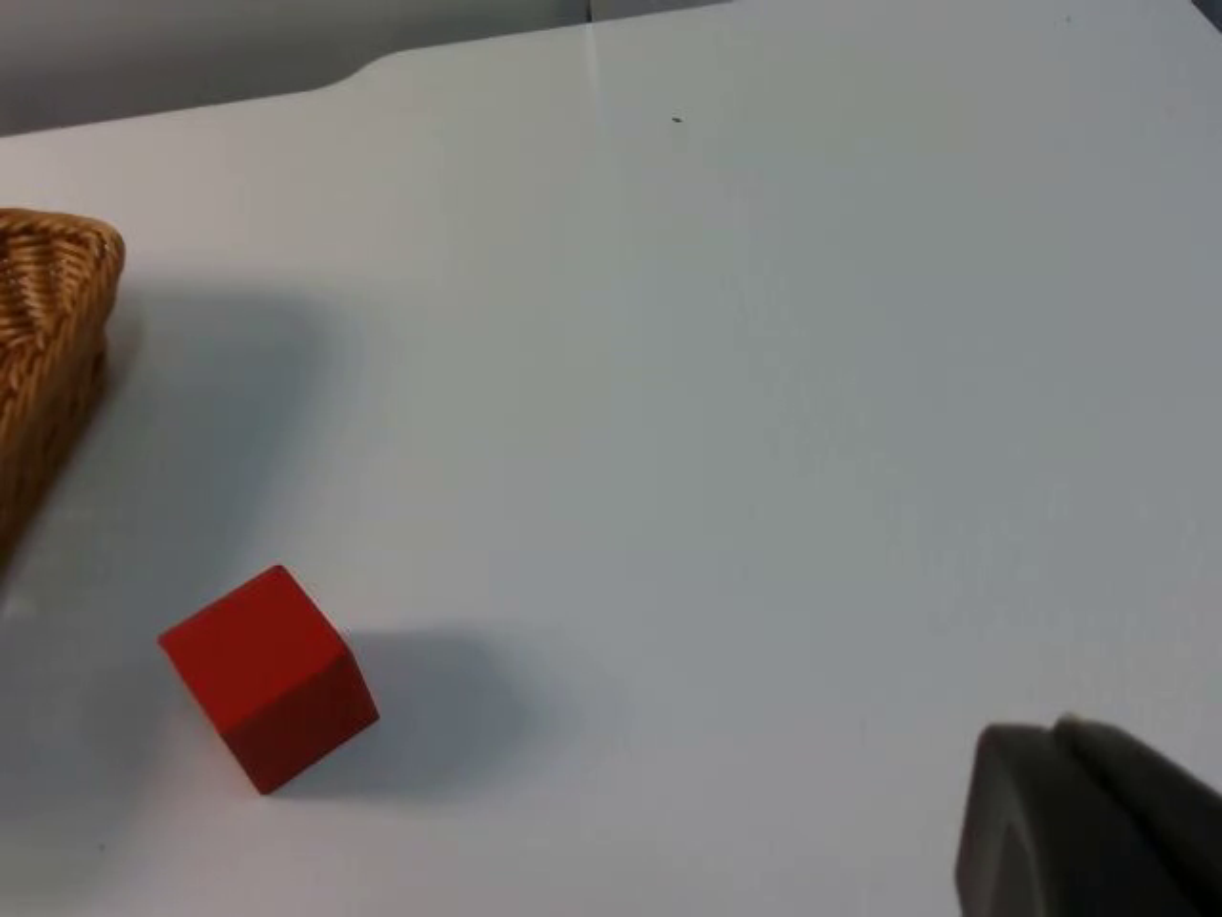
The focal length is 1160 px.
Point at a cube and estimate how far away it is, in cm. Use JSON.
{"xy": [270, 673], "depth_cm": 39.5}
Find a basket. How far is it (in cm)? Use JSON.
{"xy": [48, 344], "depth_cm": 49.1}
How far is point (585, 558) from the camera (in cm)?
48.1
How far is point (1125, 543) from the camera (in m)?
0.470
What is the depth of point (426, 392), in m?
0.547
